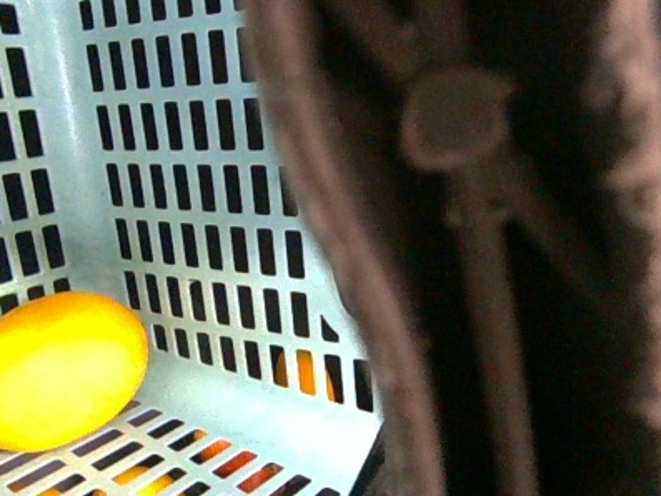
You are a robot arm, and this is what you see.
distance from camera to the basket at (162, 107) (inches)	12
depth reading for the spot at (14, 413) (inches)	11
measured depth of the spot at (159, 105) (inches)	12
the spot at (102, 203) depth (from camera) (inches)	13
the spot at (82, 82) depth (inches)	12
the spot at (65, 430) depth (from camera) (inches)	12
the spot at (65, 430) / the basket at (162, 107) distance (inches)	6
